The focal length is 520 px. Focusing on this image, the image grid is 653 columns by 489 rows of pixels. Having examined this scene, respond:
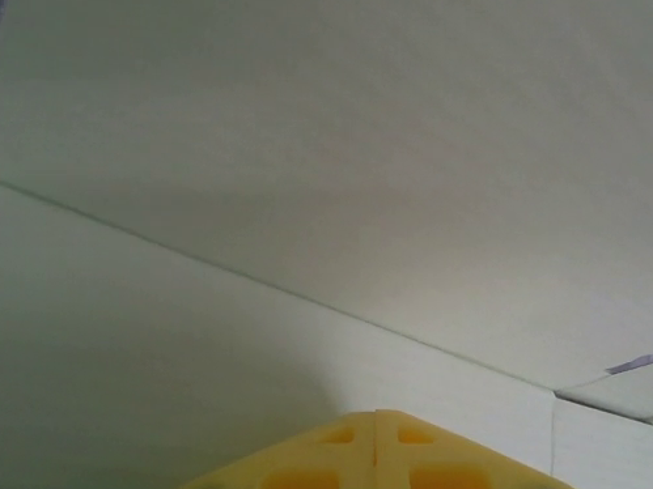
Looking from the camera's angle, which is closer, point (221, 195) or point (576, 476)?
point (221, 195)

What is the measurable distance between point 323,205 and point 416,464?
41mm

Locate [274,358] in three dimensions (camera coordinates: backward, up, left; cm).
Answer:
(-10.1, -2.2, 1.0)

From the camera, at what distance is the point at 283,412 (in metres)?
0.099

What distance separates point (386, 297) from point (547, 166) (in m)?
0.044

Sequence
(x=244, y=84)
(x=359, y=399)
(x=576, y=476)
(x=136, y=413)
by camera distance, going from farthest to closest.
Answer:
1. (x=576, y=476)
2. (x=359, y=399)
3. (x=136, y=413)
4. (x=244, y=84)

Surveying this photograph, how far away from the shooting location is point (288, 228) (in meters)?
0.088

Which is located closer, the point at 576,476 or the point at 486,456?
the point at 486,456

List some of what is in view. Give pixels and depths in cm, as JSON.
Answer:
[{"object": "card", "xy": [334, 169], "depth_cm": 7.6}]

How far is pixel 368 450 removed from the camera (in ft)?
0.240

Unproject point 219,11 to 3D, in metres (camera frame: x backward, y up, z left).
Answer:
(-0.058, 0.026, 0.012)

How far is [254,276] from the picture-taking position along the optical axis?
10.1cm

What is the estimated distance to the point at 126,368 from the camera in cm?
8.8

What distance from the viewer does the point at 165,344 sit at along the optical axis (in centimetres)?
9.2

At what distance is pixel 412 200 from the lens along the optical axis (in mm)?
80

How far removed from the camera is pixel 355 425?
8.2 cm

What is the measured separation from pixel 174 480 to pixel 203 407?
13 mm
